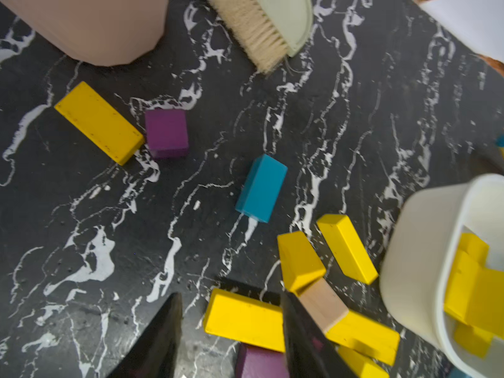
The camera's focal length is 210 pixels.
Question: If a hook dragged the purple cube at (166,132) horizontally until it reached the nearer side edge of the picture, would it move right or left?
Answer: left

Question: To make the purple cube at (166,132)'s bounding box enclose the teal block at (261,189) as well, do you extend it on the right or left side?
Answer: right

